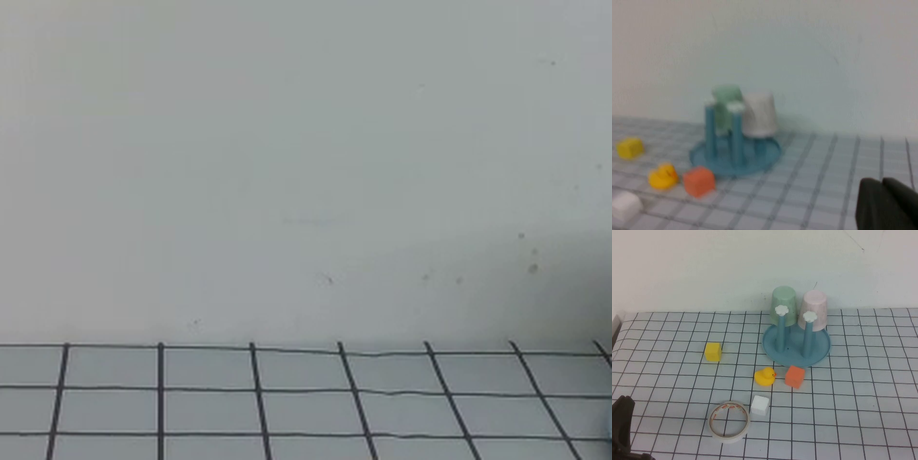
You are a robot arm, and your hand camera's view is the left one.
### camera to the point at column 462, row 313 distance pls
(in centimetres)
approximately 66.0 centimeters

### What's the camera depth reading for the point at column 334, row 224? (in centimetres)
approximately 62.9 centimeters

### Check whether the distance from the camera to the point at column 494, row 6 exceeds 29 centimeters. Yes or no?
yes

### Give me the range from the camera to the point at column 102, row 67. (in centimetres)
approximately 58.1 centimeters

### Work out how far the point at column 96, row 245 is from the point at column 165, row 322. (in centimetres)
approximately 5.7 centimeters

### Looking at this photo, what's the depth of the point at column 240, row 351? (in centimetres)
approximately 63.8 centimeters

